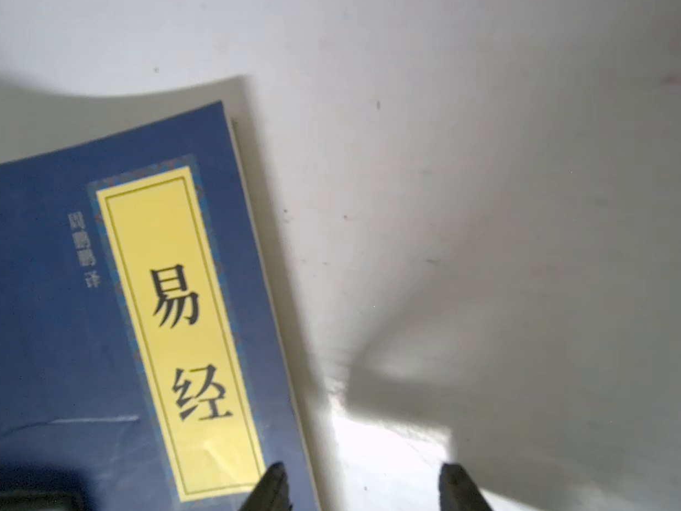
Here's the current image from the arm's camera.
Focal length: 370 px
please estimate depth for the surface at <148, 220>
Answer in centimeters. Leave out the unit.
10.7
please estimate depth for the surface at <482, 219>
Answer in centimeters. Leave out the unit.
8.3
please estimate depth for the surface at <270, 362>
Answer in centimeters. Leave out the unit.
10.8
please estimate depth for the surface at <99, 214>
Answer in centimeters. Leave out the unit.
11.0
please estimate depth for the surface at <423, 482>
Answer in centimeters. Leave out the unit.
10.4
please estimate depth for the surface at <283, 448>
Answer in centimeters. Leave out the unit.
11.1
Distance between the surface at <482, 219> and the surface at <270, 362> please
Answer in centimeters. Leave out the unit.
6.9
